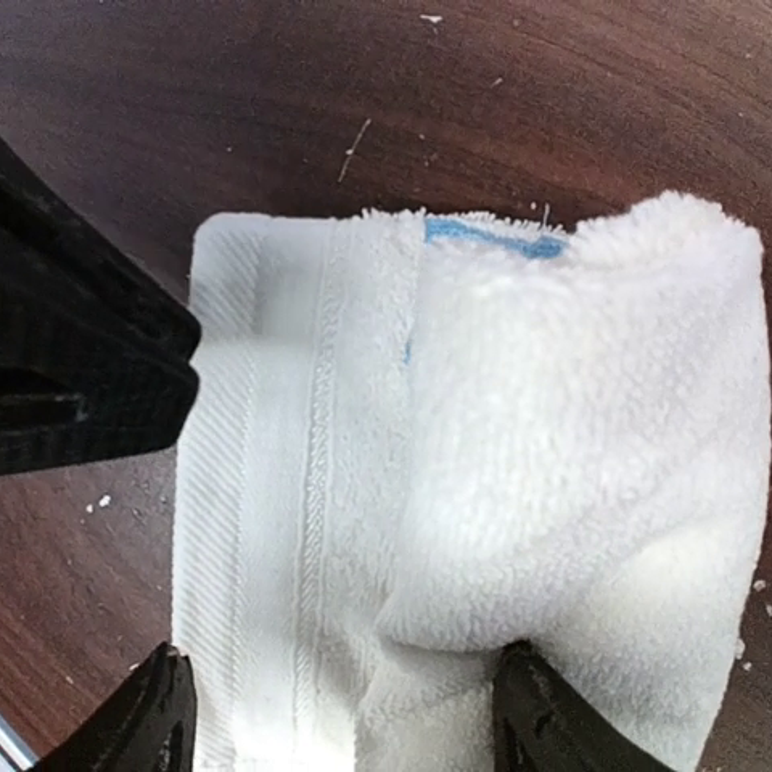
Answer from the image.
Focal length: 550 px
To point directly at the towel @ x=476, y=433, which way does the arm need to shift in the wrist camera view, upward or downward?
Up.
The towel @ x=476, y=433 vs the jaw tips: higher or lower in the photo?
Higher.
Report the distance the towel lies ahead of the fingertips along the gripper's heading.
Approximately 0.8 cm.
